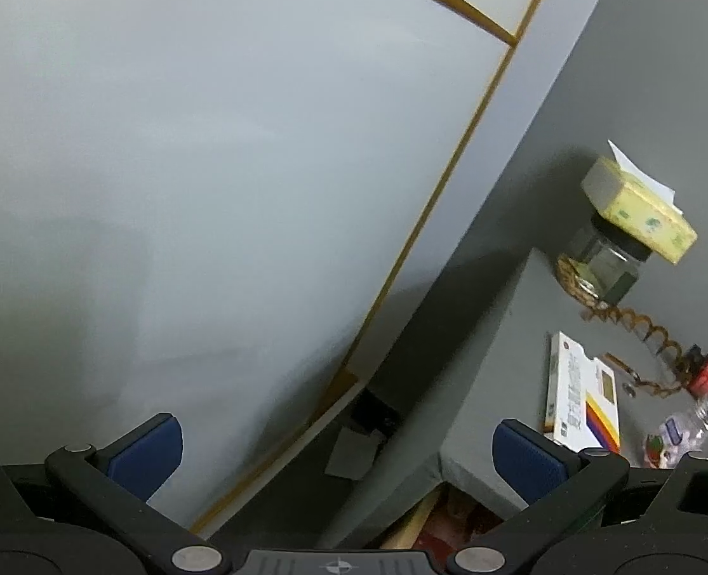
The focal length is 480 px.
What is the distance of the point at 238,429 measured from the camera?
1.357ft

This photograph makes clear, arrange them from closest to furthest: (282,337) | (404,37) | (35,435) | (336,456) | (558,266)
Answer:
(35,435), (404,37), (282,337), (558,266), (336,456)

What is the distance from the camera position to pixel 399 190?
37.3 centimetres

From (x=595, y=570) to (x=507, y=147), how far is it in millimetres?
561

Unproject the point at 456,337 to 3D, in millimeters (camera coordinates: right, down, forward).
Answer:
(159, 77, 718)

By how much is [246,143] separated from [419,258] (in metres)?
0.399

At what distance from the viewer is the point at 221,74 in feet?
0.490

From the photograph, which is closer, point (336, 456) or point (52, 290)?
point (52, 290)

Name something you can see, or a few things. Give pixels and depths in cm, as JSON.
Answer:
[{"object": "small bottle", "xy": [698, 417], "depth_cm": 28.8}, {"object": "jar", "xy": [609, 265], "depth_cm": 48.5}, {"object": "white box", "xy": [583, 398], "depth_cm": 33.2}, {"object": "pale cabinet panel", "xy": [133, 145], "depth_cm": 13.7}, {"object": "grey tabletop", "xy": [507, 367], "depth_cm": 34.5}]

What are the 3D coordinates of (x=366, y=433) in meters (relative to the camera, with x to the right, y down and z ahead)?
(0.025, 0.271, 0.856)

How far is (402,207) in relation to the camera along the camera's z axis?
15.96 inches

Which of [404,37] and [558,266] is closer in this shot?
[404,37]

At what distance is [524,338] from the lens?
38.6cm

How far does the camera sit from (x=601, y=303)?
0.505 metres

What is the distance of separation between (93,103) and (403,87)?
0.630 ft

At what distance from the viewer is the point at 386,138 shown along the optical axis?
0.953 ft

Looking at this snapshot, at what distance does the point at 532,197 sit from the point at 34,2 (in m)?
0.601

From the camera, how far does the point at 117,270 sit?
0.546 feet
